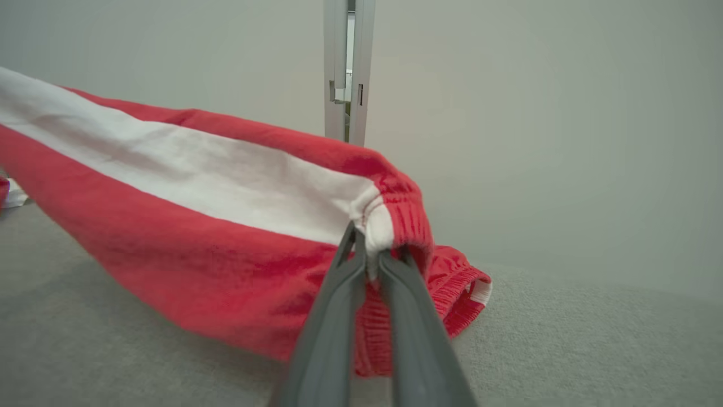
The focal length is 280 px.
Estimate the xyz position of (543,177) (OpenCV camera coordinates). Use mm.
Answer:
(315, -44, 479)

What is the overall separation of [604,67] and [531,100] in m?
0.103

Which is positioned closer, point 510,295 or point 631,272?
point 510,295

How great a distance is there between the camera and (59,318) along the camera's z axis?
0.185 metres

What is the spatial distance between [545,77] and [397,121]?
9.24 inches

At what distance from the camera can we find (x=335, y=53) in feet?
1.529

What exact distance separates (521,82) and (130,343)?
0.546 m

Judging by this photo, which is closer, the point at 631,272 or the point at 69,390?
the point at 69,390

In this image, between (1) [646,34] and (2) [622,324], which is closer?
(2) [622,324]

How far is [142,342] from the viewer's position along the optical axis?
0.581 feet

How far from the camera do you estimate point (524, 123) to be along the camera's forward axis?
1.476 feet

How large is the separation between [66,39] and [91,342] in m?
0.726

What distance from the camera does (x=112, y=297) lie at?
0.681 ft

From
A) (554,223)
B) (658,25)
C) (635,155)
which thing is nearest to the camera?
(658,25)

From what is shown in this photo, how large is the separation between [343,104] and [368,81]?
2.37 inches

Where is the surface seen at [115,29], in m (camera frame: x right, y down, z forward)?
(-0.480, -0.340, 0.518)

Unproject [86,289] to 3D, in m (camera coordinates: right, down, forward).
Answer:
(-0.218, 0.068, 0.212)

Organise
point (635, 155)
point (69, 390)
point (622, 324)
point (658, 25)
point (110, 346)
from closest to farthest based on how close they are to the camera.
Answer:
1. point (69, 390)
2. point (110, 346)
3. point (622, 324)
4. point (658, 25)
5. point (635, 155)

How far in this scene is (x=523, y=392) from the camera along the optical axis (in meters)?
0.171

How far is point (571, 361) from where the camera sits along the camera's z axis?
0.633ft

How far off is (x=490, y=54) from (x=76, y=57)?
32.31 inches

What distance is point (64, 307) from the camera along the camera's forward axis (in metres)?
0.193

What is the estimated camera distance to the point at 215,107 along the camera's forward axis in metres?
0.549
